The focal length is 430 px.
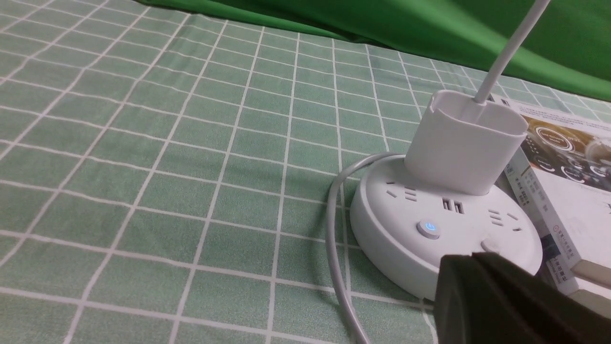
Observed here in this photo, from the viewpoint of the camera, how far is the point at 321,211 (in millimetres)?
322

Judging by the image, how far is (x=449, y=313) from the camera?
10.3cm

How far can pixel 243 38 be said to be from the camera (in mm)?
550

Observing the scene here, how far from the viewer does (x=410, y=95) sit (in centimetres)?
51.5

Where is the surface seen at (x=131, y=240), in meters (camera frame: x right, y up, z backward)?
(-0.109, -0.039, -0.269)

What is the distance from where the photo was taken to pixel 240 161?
0.352m

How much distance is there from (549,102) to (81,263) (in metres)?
0.598

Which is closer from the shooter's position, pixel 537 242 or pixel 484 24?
pixel 537 242

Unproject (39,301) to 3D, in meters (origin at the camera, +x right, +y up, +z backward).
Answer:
(-0.141, -0.065, -0.227)

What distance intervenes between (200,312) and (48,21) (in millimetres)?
413

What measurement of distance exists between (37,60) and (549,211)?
466 mm

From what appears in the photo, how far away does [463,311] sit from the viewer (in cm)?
9.2

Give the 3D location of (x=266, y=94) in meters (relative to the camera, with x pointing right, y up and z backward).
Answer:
(-0.042, 0.086, -0.448)

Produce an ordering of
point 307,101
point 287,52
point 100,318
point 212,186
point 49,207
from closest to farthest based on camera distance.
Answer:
point 100,318
point 49,207
point 212,186
point 307,101
point 287,52

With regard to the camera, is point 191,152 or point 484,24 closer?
point 191,152

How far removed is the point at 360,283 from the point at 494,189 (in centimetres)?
13.8

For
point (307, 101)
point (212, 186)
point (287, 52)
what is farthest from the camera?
point (287, 52)

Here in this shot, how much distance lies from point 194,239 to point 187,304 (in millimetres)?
49

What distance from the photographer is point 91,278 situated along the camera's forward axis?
243mm

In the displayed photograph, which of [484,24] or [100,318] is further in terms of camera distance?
[484,24]

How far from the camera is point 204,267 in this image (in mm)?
264

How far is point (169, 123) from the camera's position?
0.374m

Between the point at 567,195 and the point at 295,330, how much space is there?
241 millimetres
